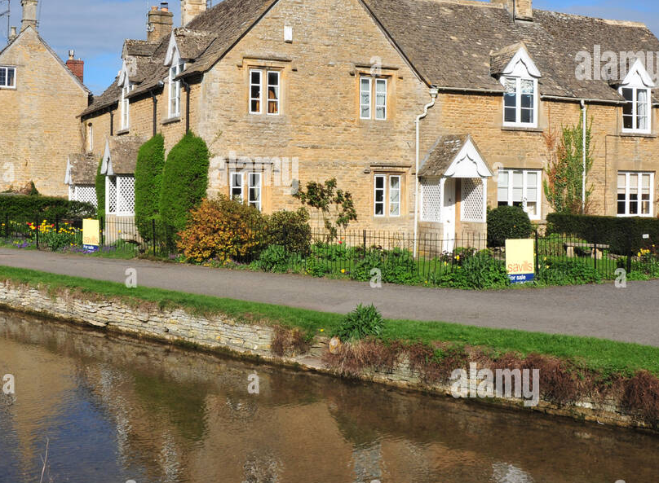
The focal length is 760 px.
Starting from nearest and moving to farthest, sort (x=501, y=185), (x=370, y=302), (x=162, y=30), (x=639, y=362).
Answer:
(x=639, y=362)
(x=370, y=302)
(x=501, y=185)
(x=162, y=30)

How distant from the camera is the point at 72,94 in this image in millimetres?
40443

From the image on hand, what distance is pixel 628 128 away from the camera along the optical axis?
102 ft

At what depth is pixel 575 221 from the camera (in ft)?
87.4

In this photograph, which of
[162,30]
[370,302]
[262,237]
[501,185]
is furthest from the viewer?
[162,30]

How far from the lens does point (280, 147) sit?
24.4 meters

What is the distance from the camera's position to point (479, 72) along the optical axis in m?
28.4

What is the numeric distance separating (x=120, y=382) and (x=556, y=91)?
2228 centimetres

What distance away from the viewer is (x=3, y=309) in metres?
18.1

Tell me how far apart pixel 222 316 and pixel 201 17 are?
67.0 feet

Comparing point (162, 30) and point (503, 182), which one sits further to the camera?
point (162, 30)

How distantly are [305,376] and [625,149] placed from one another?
891 inches

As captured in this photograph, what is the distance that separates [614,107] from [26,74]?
28.9 metres

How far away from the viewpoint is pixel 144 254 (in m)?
23.8

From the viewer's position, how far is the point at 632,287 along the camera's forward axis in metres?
18.9

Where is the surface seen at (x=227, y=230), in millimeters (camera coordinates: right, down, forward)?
(-2904, -303, 21527)

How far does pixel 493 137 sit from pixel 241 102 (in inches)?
381

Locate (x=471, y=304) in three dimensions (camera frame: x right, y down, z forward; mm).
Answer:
(2801, 1244, 15580)

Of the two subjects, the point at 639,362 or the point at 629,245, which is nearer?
the point at 639,362

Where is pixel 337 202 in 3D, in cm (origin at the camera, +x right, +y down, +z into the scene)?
(24, -130, 2523)

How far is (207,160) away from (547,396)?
15.0 m

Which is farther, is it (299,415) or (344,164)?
(344,164)

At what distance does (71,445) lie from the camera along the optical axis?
30.3 feet
